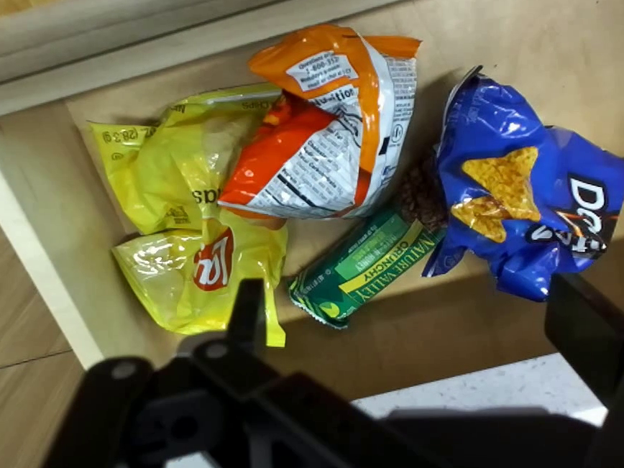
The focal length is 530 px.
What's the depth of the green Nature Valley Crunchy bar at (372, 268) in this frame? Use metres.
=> Approximately 0.332 m.
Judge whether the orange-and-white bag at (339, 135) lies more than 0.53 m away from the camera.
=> No.
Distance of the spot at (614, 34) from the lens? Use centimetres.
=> Approximately 29.3 cm.
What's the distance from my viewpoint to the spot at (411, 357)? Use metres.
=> Approximately 0.339 m.
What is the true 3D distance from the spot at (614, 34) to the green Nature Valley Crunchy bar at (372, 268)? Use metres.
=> Approximately 0.187 m.
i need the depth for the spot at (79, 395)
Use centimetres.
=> Approximately 10.0 cm.
